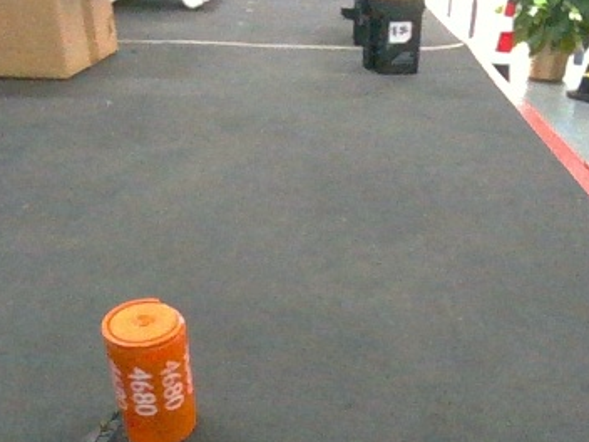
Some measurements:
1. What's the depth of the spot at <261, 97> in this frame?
111.9 centimeters
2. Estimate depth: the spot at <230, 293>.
55.8 centimeters
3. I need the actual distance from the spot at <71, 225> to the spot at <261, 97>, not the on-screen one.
51.1 centimeters
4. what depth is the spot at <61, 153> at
87.6 centimeters
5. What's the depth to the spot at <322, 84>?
120.2 centimeters
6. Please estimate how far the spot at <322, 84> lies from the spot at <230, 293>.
71.6 centimeters
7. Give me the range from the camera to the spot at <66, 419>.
41.6 centimeters
